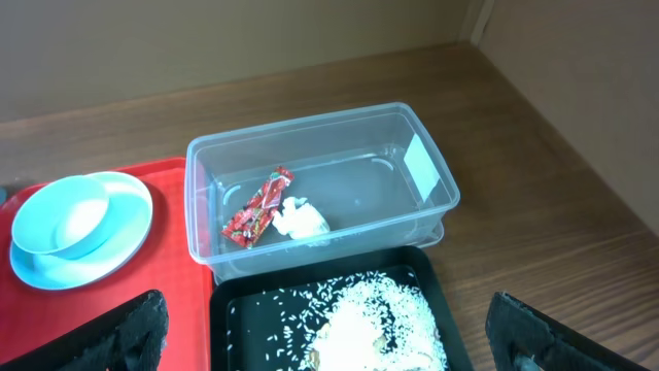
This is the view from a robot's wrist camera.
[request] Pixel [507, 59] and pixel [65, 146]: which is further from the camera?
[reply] pixel [507, 59]
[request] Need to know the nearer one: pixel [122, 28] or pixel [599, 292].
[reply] pixel [599, 292]
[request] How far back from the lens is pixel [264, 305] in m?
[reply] 0.415 metres
